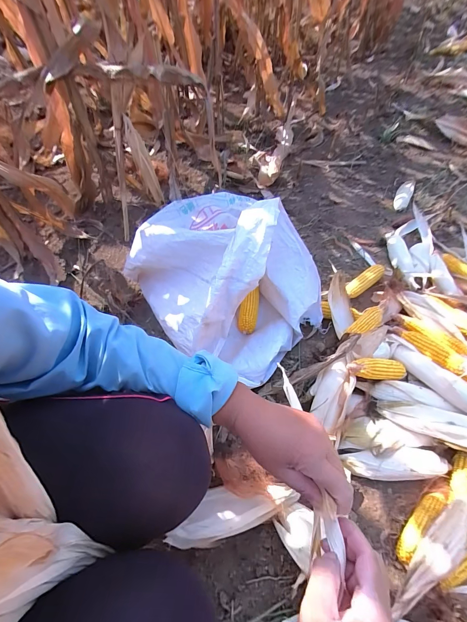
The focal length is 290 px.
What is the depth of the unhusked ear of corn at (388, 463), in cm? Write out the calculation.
Edges: (345, 467), (448, 463)
Physical size: about 20.8 cm
Size in pixels = sqrt((448 - 345)^2 + (467 - 463)^2) = 103 px
Distance = focal length * physical size / size in pixels = 290 * 20.8 / 103 = 58.6 cm
